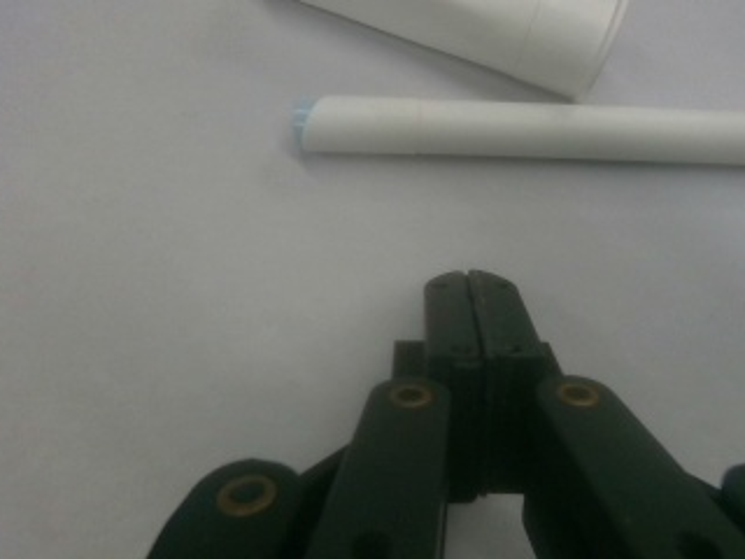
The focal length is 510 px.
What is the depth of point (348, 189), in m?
0.122
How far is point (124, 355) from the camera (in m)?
0.107
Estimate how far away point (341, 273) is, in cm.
11.6
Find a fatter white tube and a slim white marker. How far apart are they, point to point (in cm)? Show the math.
Fatter white tube: at (487, 29), depth: about 12.2 cm
Slim white marker: at (587, 129), depth: about 12.3 cm
Difference across the image: about 3.4 cm
Depth difference = 12.3 - 12.2 = 0.1 cm
Straight-line distance = sqrt(difference across the image^2 + depth difference^2) = sqrt(3.4^2 + 0.1^2) = 3.4 cm
